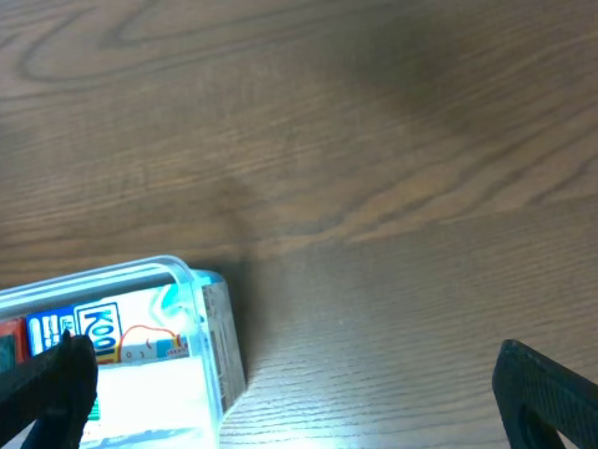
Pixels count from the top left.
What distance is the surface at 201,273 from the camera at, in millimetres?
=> 325
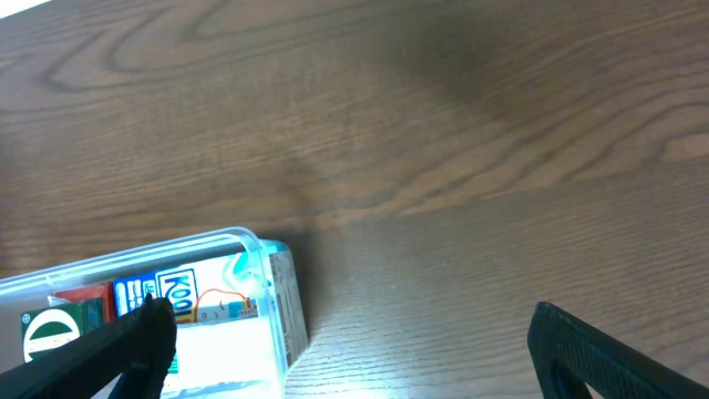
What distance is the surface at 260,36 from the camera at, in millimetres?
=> 385
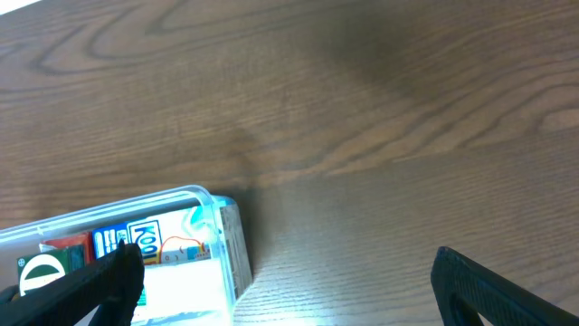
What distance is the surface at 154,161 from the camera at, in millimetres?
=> 380
